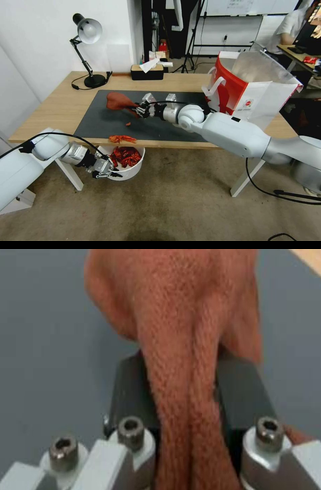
How far does the cloth at [180, 270] lie from the point of view of this shot? Round it. Use a full sentence. From the viewpoint of this photo, the cloth at [180, 270] is 12 cm away.
Does the spot at pixel [142, 257] lie farther from the camera than the spot at pixel [282, 475]? Reply YES or NO. YES
Which lies at the greater depth: the spot at pixel [0, 358] or the spot at pixel [162, 413]? Use a full sentence. From the camera's viewpoint, the farther of the spot at pixel [0, 358] and the spot at pixel [162, 413] is the spot at pixel [0, 358].
Depth of the spot at pixel [51, 375] from the viewer? Round it. Use a full sentence. The spot at pixel [51, 375] appears at a camera distance of 26 cm.
